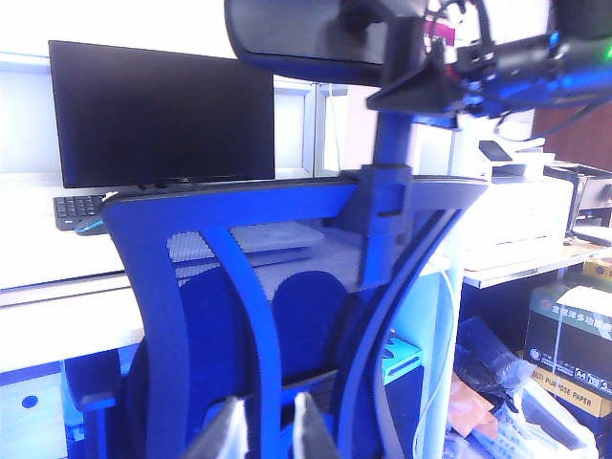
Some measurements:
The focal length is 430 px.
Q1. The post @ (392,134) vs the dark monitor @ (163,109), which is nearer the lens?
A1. The post is in front.

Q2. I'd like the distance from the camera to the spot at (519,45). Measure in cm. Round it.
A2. 34 centimeters or so.

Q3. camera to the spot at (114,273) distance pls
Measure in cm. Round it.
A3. About 82 centimeters from the camera.

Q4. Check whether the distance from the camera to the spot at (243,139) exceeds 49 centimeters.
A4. Yes.

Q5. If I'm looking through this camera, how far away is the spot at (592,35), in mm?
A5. Estimated at 323 millimeters.

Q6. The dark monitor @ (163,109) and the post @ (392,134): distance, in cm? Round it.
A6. About 83 centimeters, straight-line.

